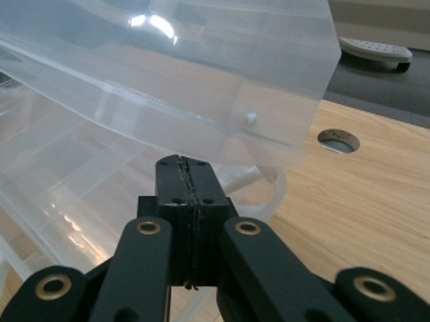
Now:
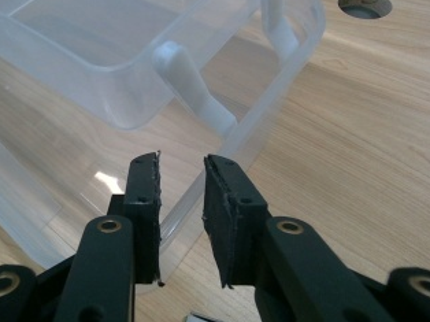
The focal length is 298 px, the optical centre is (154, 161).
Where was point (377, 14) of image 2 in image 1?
[350, 146]
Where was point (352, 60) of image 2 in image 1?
[330, 187]
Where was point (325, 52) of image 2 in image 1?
[308, 179]
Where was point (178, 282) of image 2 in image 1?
out of view
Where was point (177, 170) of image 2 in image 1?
hidden
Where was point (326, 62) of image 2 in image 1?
[309, 188]
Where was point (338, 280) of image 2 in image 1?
on the gripper
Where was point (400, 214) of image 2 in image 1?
out of view
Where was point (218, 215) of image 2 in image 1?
on the gripper
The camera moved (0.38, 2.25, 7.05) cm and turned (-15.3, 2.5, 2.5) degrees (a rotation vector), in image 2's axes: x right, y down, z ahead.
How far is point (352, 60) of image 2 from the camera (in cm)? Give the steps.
Same point in image 1: (330, 187)
Lens distortion: small
With the camera's turn undone = (330, 187) rotated by (15.3, -2.5, -2.5) degrees = (315, 100)
Shift in y = 100 − 60 = 40 px
Pixels from centre = 100 − 161 = -61 px
Depth = (focal length × move down − pixels from centre × move ahead) / shift = (298 × 2.25 − (-61) × 7.05) / 40 = (670.5 − (-430.05)) / 40 = 1100.55 / 40 = 27.5 cm
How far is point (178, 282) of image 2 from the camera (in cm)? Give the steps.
Same point in image 1: out of view, so can't triangulate
Depth by eye ≈ 18.7 cm
